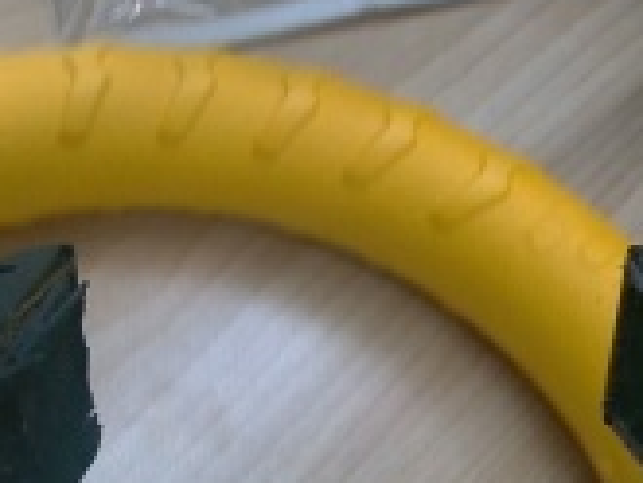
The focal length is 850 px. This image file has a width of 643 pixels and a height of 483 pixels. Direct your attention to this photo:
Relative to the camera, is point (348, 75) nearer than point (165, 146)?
No

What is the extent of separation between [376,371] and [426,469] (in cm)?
2.8

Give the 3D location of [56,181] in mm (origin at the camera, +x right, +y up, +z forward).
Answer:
(-63, 14, 202)

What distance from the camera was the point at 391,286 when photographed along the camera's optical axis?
0.231 m

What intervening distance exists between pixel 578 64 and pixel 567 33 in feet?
0.046

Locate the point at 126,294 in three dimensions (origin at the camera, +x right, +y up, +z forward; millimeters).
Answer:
(-50, -14, 215)

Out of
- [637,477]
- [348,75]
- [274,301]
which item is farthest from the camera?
[348,75]

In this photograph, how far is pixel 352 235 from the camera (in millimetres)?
215

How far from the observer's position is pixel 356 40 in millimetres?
279

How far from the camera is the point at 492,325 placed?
0.210m

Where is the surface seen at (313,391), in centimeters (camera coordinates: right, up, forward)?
(-0.2, -3.8, 21.0)

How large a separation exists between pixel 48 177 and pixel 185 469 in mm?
76

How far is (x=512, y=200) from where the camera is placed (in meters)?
0.206

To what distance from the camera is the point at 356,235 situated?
8.45 inches

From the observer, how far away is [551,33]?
299mm

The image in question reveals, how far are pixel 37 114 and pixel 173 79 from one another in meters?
0.033

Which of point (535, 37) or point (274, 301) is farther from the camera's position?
point (535, 37)

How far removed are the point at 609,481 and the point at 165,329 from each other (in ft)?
0.371

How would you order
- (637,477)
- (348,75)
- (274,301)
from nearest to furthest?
1. (637,477)
2. (274,301)
3. (348,75)

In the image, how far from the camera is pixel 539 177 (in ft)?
0.693

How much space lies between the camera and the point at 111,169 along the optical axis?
205 millimetres

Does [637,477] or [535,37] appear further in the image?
[535,37]

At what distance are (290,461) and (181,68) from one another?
98 millimetres
